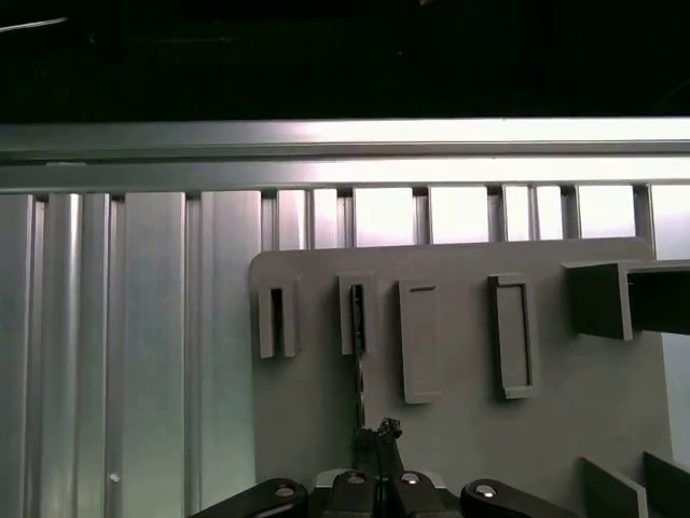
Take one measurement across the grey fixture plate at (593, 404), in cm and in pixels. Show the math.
Physical size ≈ 20.7 cm
Opposite edges: (253, 387), (664, 373)
Apparent size = √((664 − 253)² + (387 − 373)²) = 411 px
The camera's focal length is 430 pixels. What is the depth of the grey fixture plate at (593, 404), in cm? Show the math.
Distance = focal length × physical size / apparent size = 430 × 20.7 / 411 = 21.7 cm
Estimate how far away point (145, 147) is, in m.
0.219
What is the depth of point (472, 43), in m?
0.977
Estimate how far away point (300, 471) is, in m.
0.208
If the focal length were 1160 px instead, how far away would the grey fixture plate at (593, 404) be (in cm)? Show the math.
Distance = focal length × physical size / apparent size = 1160 × 20.7 / 411 = 58.4 cm
